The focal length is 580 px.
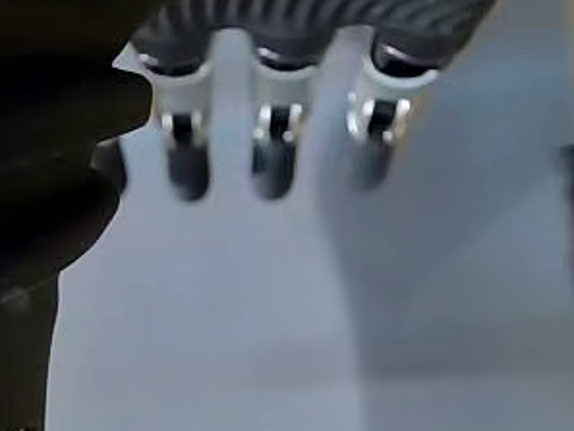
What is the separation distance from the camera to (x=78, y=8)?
0.05 m

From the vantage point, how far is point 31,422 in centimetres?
6.7

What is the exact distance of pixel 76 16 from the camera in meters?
0.05

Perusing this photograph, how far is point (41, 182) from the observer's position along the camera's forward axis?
0.183 feet

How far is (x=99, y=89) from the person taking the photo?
0.05 m

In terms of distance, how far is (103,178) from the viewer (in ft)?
0.21

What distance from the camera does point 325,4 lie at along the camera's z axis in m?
0.09

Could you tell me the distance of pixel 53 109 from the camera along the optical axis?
0.162 ft
